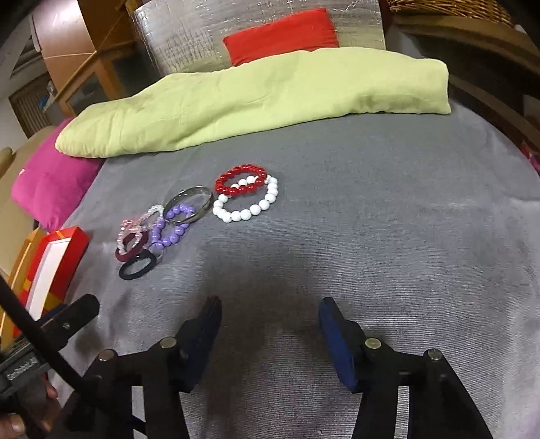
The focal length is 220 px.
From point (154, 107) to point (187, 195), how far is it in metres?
0.238

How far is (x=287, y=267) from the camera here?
15.5 cm

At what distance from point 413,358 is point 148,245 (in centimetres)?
24.9

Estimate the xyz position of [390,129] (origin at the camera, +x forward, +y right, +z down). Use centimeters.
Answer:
(26.4, 17.1, -13.3)

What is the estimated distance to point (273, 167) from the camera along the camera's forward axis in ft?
0.814

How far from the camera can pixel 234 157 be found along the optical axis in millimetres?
290

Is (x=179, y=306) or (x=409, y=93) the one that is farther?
(x=409, y=93)

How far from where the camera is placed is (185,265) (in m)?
0.180

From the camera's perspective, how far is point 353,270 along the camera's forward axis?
0.140 meters

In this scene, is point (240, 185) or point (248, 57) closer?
point (240, 185)

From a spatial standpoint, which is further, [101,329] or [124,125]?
[124,125]

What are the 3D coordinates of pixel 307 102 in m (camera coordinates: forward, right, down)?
(0.309, 0.059, -0.184)

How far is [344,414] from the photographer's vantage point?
0.258 feet

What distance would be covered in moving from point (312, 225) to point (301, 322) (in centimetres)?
7.9

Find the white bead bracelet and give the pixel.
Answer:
(247, 204)

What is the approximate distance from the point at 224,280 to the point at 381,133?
266mm

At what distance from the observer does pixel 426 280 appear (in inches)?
4.71

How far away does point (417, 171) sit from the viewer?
0.195 m
